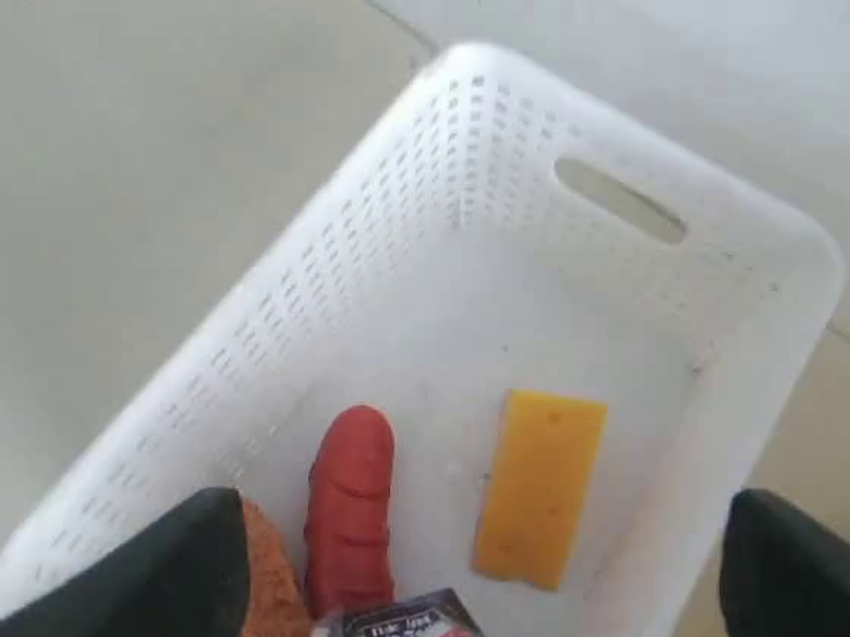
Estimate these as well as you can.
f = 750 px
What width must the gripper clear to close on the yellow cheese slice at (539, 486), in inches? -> 1.2 inches.
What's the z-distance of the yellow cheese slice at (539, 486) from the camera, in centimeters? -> 25.1 centimeters.
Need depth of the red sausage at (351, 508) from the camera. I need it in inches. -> 9.7 inches.
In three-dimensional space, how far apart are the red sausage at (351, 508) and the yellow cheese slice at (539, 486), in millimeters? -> 63 millimeters.
